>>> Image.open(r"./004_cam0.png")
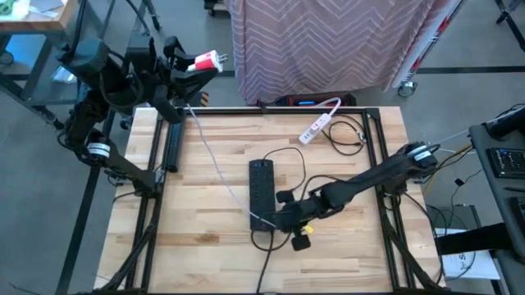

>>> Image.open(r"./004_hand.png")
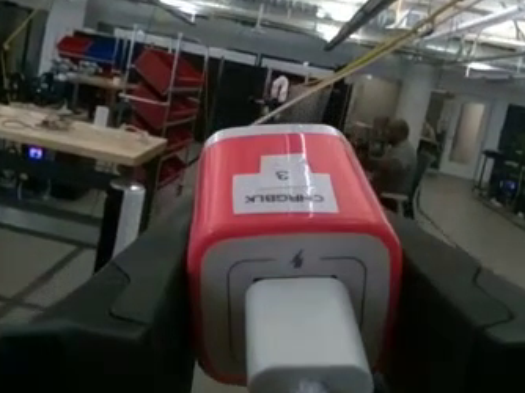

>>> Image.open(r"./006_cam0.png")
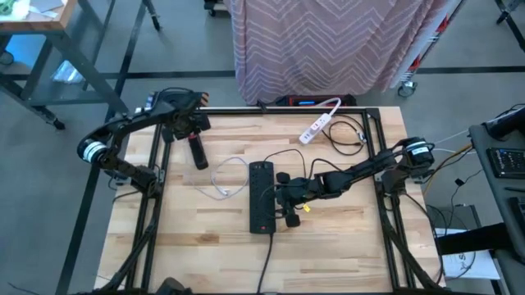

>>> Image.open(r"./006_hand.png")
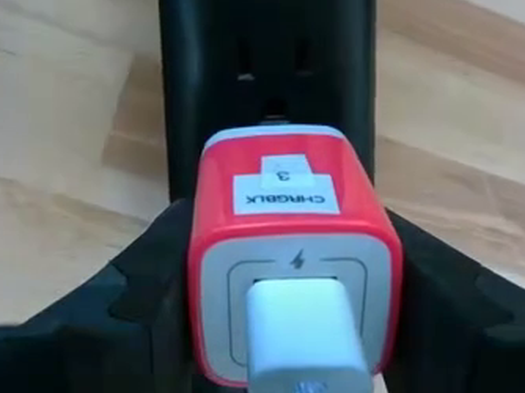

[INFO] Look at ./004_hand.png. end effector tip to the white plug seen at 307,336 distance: 4.2 cm
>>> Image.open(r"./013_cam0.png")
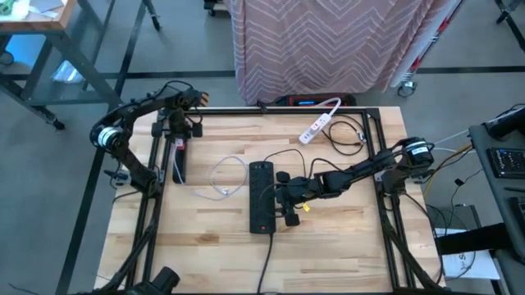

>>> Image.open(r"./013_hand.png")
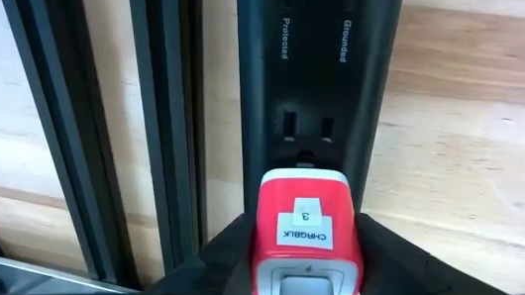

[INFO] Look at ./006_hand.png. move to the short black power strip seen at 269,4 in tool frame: left 0.3 cm, up 4.6 cm, forward 0.2 cm
